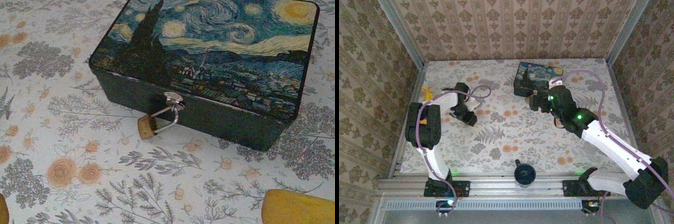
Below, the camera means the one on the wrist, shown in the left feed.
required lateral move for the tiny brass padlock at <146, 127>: right
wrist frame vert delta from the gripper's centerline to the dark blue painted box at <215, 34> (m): up 0.019
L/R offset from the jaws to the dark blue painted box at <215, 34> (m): right 0.104
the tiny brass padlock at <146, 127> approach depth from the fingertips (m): 0.226
